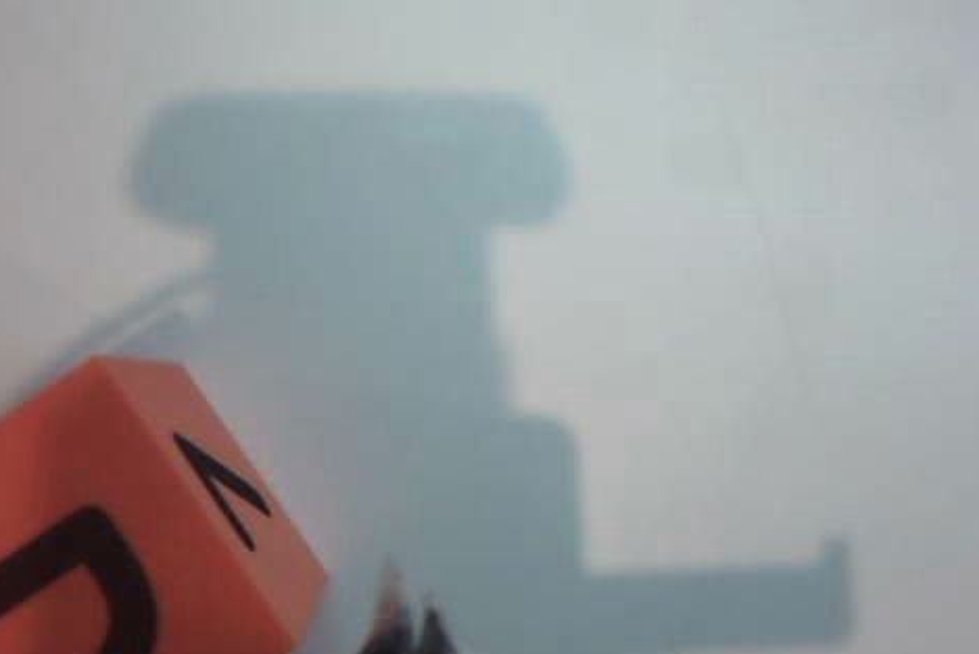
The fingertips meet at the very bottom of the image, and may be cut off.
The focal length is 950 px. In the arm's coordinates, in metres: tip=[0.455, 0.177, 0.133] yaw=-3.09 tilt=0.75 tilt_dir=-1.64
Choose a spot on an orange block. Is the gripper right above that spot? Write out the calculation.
Orange block: pixel (94, 569)
Going straight down, the gripper lands at: (408, 543)
Gap right in the picture ≈ -0.044 m
Gap up in the picture ≈ 0.001 m
Picture right, in the arm's axes = (cos(yaw), sin(yaw)) = (cos(-3.09), sin(-3.09)) = (-0.999, -0.052)
Picture up, in the arm's axes = (-sin(yaw), cos(yaw)) = (0.052, -0.999)
Move = gap right · picture right + gap up · picture up = -0.044 · (-0.999, -0.052) + 0.001 · (0.052, -0.999) = (0.044, 0.001) m
Goal = tip + move = (0.455, 0.177) + (0.044, 0.001) = (0.499, 0.178) m
Distance to move = √(0.044² + 0.001²) = 0.044 m
Lined up (within 0.02 m)? 0.044 ≥ 0.02, so no
